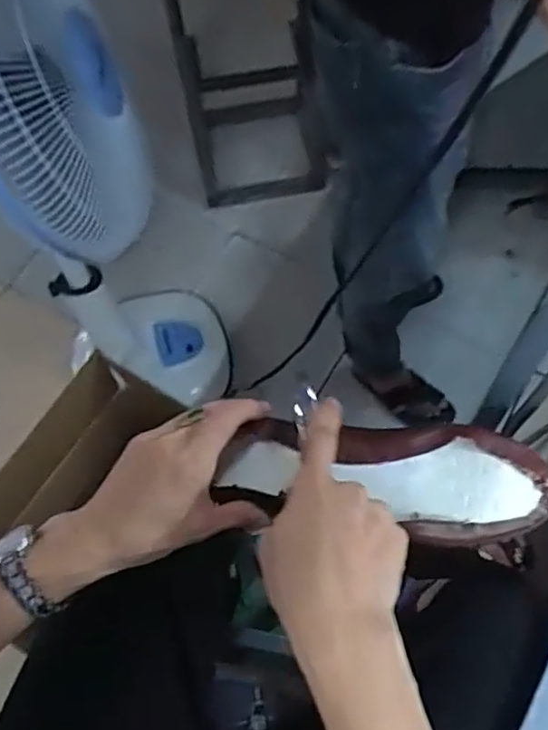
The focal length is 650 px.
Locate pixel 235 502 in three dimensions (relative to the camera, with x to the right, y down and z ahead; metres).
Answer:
(-0.026, 0.094, 0.436)

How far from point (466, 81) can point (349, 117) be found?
0.155 metres

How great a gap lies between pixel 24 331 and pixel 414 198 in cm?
102.7

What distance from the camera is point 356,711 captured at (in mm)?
271

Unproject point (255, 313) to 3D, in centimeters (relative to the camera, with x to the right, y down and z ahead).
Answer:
(-4.1, -12.0, 166.8)

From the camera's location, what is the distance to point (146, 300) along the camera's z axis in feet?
5.304

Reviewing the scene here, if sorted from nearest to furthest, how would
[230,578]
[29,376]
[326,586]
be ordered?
[326,586] → [230,578] → [29,376]

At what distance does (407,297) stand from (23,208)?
0.618 meters

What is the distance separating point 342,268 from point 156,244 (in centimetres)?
61.4

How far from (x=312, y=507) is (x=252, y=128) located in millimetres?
1667

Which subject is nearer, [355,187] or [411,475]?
[411,475]

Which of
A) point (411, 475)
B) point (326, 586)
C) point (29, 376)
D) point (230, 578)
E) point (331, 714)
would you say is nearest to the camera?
point (331, 714)

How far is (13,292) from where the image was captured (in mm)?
1637

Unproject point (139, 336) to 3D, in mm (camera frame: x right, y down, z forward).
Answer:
(-305, -57, 1539)

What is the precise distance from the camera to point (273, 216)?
1696 millimetres

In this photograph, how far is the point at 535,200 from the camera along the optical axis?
1.587m

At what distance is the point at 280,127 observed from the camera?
186.0 centimetres

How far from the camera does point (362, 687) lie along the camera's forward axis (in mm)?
275

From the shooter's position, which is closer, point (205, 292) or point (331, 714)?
point (331, 714)

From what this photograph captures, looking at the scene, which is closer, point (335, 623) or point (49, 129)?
point (335, 623)

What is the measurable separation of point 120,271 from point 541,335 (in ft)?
3.932

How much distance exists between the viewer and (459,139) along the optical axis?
860 millimetres

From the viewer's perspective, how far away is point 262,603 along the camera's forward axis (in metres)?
1.255
